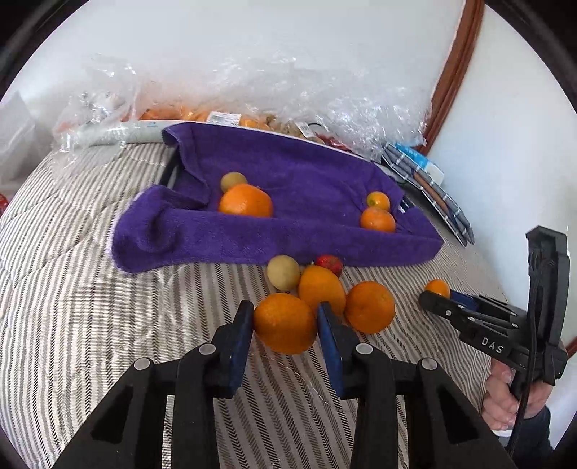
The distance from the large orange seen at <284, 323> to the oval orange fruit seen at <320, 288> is 4.4cm.
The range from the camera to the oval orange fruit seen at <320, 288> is 14.1cm.
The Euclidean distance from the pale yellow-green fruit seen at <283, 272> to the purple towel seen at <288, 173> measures 17.6cm.
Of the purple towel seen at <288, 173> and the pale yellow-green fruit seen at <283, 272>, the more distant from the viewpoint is the purple towel.
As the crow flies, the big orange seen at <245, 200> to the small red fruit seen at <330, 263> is 8.1cm.
